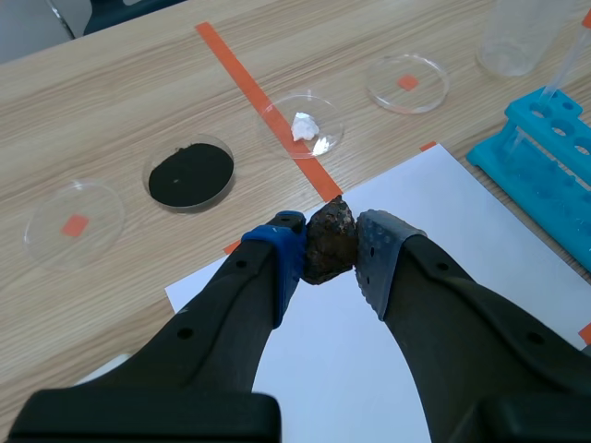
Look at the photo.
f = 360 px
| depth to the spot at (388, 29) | 0.455 m. |
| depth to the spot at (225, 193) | 0.339 m. |
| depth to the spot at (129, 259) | 0.308 m. |
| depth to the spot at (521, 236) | 0.309 m. |
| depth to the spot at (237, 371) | 0.092 m. |
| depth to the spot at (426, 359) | 0.105 m. |
